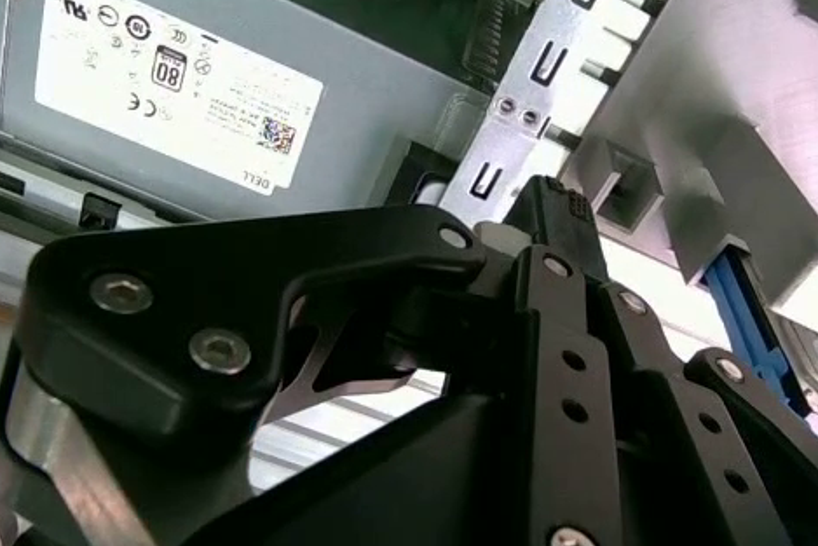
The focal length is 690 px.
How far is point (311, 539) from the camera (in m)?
0.062
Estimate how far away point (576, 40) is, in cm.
17.4
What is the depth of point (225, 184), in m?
0.215
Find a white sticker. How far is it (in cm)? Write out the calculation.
Location: (138, 74)
Endpoints: (41, 31), (304, 141)
Apparent size = √((304 − 41)² + (141 − 31)²) = 285 px
Physical size ≈ 7.7 cm
Distance from the camera = focal length × physical size ÷ apparent size = 690 × 7.7 ÷ 285 = 18.6 cm
